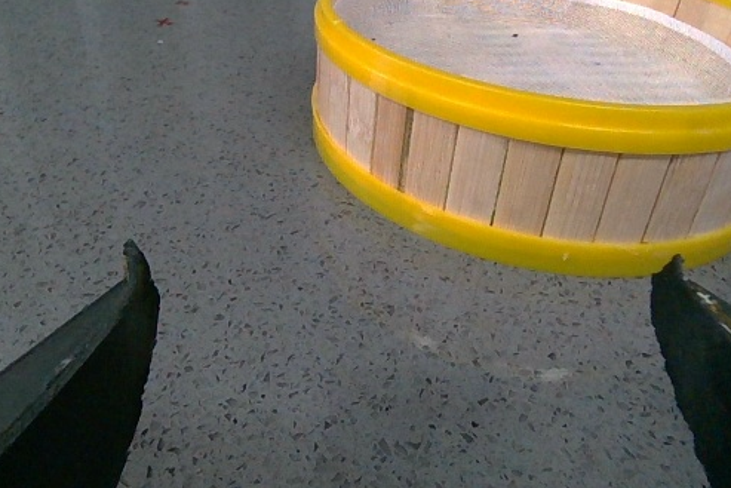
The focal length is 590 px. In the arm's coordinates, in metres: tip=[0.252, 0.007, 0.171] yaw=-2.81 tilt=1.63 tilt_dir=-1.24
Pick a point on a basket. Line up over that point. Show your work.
Basket: pixel (519, 178)
Spot straight below the gripper: below the picture
Error right in the picture ≈ 0.051 m
Error up in the picture ≈ 0.098 m
Picture right, in the arm's axes = (cos(yaw), sin(yaw)) = (cos(-2.81), sin(-2.81)) = (-0.946, -0.326)
Picture up, in the arm's axes = (-sin(yaw), cos(yaw)) = (0.326, -0.946)
Move = error right × picture right + error up × picture up = 0.051 × (-0.946, -0.326) + 0.098 × (0.326, -0.946) = (-0.016, -0.109) m
Target = tip + move = (0.252, 0.007) + (-0.016, -0.109) = (0.236, -0.102) m
Length of the move = √((-0.016)² + (-0.109)²) = 0.110 m
Lined up to begin with (within 0.02 m)? 0.110 ≥ 0.02, so no
